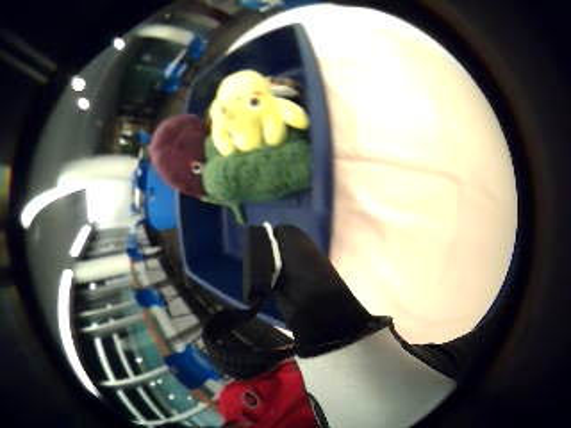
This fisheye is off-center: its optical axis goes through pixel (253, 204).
Question: depth of the point at <272, 177>
Reply in plain English.
Answer: Along the camera's viewing axis, the point at <272, 177> is 15.4 cm out.

Question: What's the camera's distance to the point at <241, 136>? Reply in plain English.
Answer: Measured from the camera, the point at <241, 136> is 14.3 cm away.

Question: distance from camera to the point at <245, 147>? Reply in plain English.
Answer: In this image, the depth of the point at <245, 147> is roughly 15.1 cm.

Question: How far away from the viewer does the point at <241, 186> sit? Reply in plain English.
Answer: As far as I can tell, the point at <241, 186> is 16.3 cm from the camera.

Question: For my depth test, please say which of the point at <225, 184> and the point at <272, 129> is the farther object. Reply in plain English.
Answer: Of the point at <225, 184> and the point at <272, 129>, the more remote from the camera is the point at <225, 184>.

Question: The point at <245, 168> — depth? Reply in plain English.
Answer: From the viewpoint of this photo, the point at <245, 168> is 15.4 cm away.

